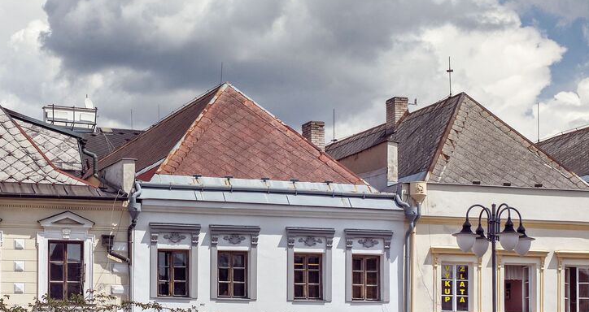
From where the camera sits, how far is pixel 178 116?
45091mm

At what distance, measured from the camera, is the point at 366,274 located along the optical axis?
4003cm

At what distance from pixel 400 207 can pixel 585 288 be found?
6.35 meters

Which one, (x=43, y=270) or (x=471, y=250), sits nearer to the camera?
(x=471, y=250)

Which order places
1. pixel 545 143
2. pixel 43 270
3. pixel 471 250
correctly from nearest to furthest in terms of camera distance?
pixel 471 250 → pixel 43 270 → pixel 545 143

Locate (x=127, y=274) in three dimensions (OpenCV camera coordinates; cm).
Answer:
(-441, 312, 3767)

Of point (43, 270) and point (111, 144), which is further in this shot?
point (111, 144)

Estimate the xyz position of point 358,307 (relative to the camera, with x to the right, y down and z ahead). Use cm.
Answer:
(175, 418, 3967)

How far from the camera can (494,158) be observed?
4352 centimetres

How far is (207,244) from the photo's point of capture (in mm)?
38369

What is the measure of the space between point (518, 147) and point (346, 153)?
9.02 meters

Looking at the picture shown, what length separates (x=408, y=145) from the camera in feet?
153

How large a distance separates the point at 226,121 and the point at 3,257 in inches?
333

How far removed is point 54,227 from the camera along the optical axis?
121 ft

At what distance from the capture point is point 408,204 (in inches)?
1587

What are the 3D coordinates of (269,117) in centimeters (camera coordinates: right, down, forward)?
(-74, -115, 4264)

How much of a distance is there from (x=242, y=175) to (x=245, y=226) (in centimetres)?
175

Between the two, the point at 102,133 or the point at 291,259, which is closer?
the point at 291,259

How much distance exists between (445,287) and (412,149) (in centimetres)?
642

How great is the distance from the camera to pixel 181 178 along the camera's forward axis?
127 feet

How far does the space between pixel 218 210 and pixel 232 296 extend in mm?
2332

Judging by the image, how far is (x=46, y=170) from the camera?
37809 millimetres

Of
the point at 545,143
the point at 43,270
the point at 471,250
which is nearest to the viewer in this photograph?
the point at 471,250
